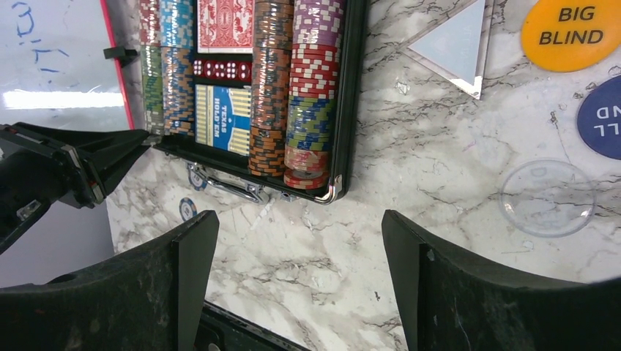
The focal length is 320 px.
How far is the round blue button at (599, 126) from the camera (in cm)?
17.7
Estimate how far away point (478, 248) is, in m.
0.23
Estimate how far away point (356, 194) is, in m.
0.28
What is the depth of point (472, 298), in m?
0.07
